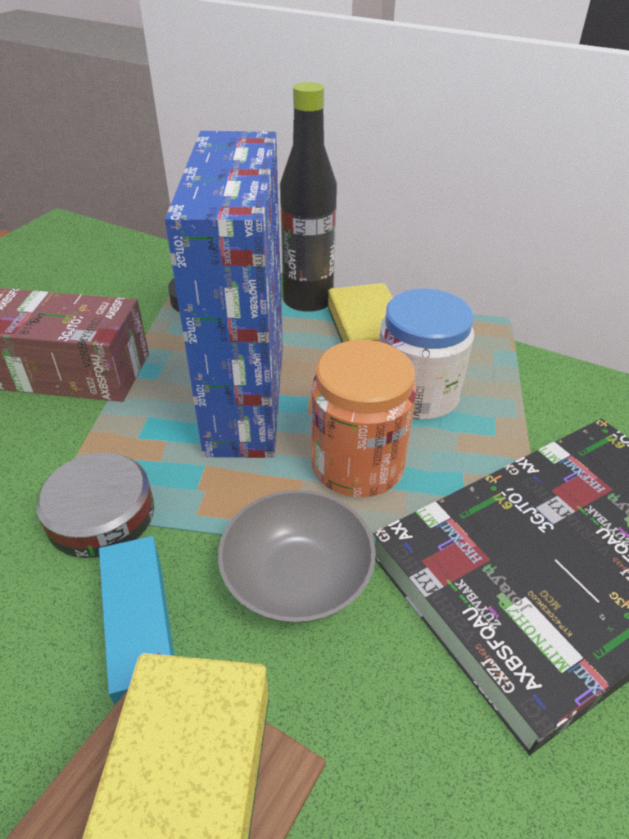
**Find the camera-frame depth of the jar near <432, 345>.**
Around 21.3 inches

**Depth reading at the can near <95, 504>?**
Around 18.9 inches

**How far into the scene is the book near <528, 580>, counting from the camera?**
Around 17.5 inches

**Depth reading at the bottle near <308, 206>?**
Around 25.5 inches

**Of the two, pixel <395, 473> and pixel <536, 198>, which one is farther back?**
Pixel <536, 198>

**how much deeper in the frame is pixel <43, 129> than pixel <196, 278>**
Around 57.6 inches

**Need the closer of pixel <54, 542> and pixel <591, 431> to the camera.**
Pixel <54, 542>

